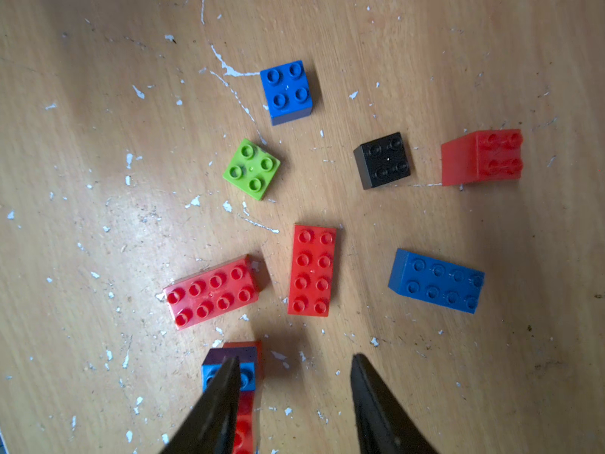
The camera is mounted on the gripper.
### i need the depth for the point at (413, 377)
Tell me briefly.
The depth at the point at (413, 377) is 22.2 cm.

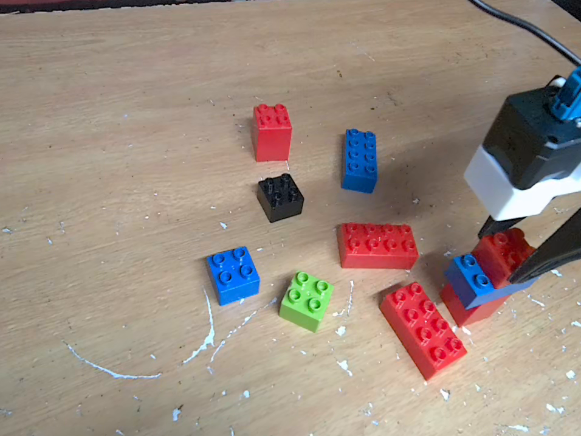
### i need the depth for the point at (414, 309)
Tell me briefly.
The depth at the point at (414, 309) is 30.5 cm.

